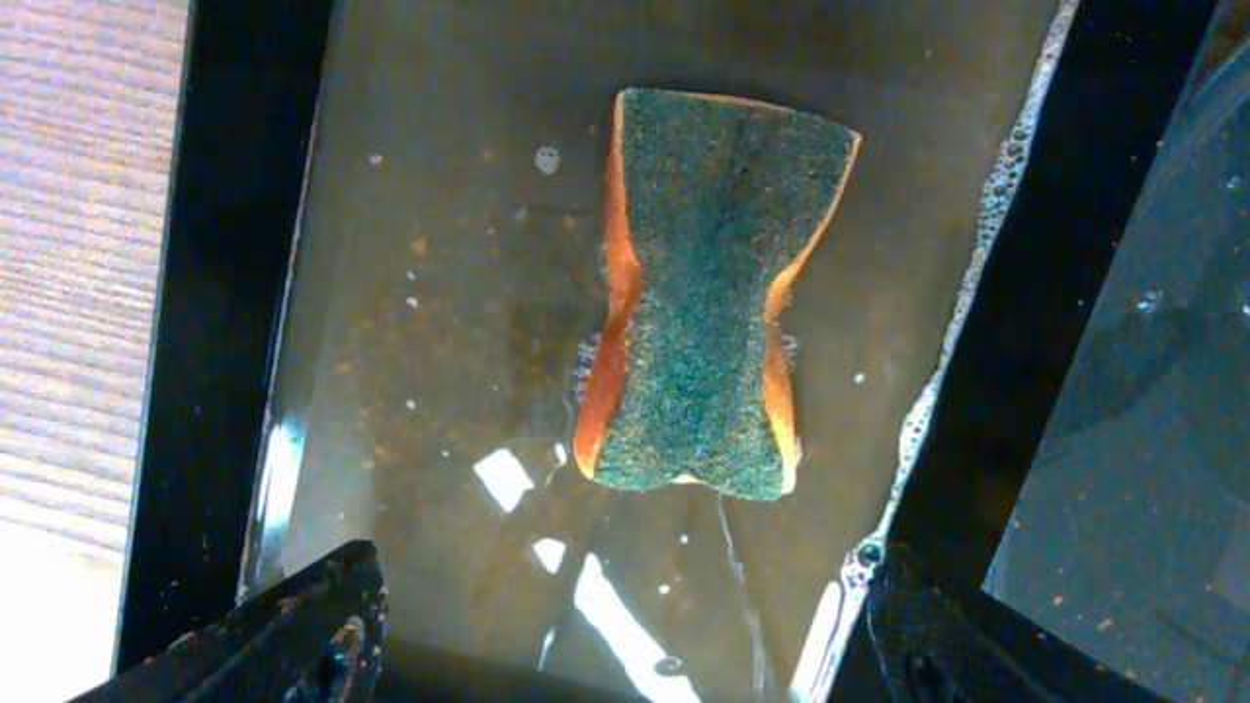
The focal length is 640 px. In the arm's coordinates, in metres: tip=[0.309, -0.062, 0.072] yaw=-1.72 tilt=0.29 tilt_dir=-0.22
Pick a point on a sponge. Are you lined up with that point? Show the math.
Sponge: pixel (727, 165)
Where the gripper would land: (619, 463)
Error right in the picture ≈ 0.021 m
Error up in the picture ≈ 0.066 m
Picture right, in the arm's axes = (cos(yaw), sin(yaw)) = (cos(-1.72), sin(-1.72)) = (-0.149, -0.989)
Picture up, in the arm's axes = (-sin(yaw), cos(yaw)) = (0.989, -0.149)
Move = error right × picture right + error up × picture up = 0.021 × (-0.149, -0.989) + 0.066 × (0.989, -0.149) = (0.062, -0.031) m
New position = tip + move = (0.309, -0.062) + (0.062, -0.031) = (0.371, -0.093) m
Distance to move = √(0.062² + (-0.031)²) = 0.069 m
Lined up (within 0.02 m)? 0.069 ≥ 0.02, so no
